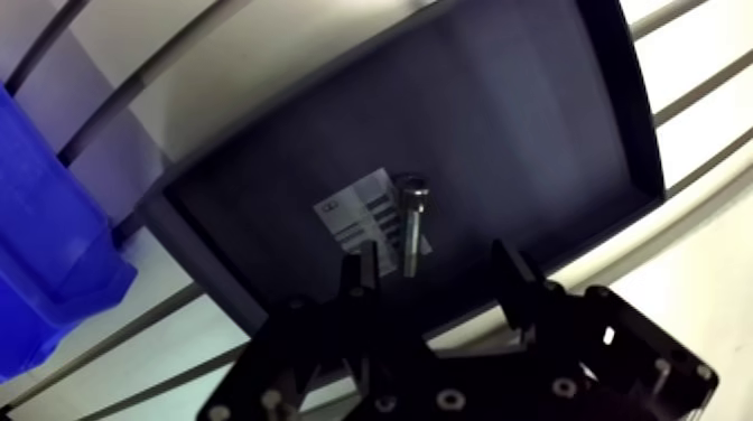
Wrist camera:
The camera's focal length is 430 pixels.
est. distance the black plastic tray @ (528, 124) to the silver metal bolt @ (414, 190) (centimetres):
6.0
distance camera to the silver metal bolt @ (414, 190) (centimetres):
17.7
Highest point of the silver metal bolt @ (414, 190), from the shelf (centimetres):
1.9
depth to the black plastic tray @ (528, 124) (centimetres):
17.6
